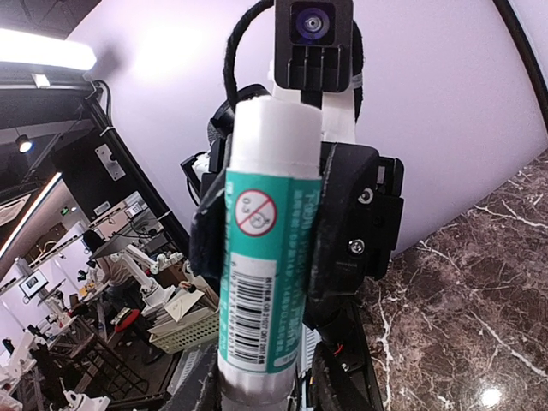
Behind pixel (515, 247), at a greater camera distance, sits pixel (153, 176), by 10.7 inches.
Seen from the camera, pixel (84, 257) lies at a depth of 130.7 inches.
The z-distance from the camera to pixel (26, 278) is 93.4 inches.
